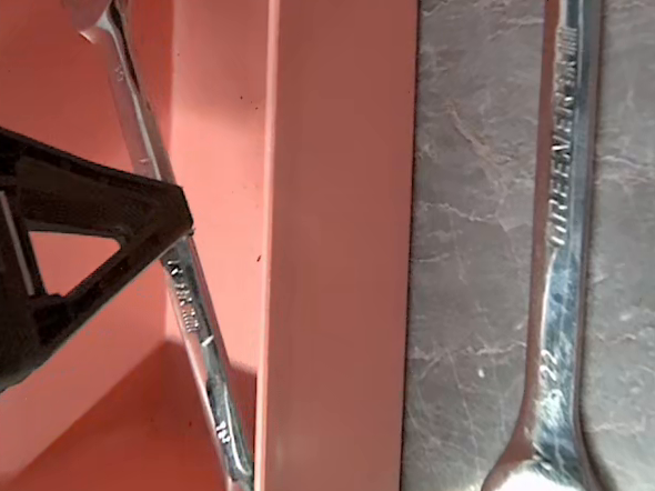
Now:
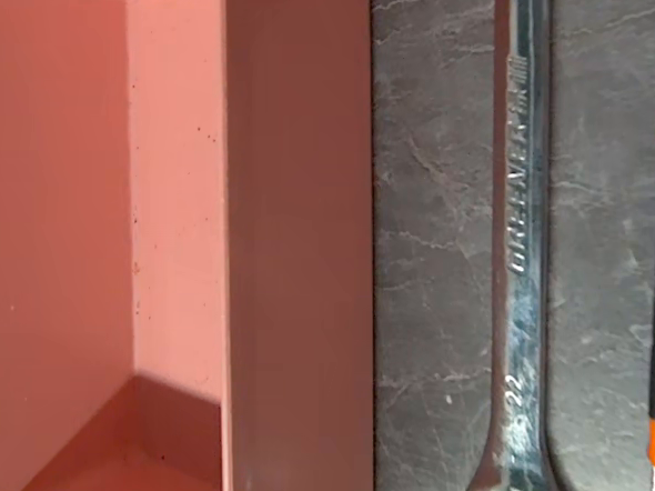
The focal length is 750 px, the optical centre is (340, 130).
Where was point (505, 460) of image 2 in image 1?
[537, 435]
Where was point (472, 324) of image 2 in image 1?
[508, 298]
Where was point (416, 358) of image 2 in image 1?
[450, 331]
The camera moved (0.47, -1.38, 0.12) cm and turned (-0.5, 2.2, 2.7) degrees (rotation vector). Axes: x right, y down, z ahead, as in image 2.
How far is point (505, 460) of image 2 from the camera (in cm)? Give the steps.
Same point in image 1: (537, 435)
Lens distortion: small, but non-square pixels can throw off triangulation
Depth by eye ~ 24.7 cm
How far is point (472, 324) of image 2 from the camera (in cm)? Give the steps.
Same point in image 1: (508, 298)
Lens distortion: small, but non-square pixels can throw off triangulation
Depth by eye ~ 25.8 cm
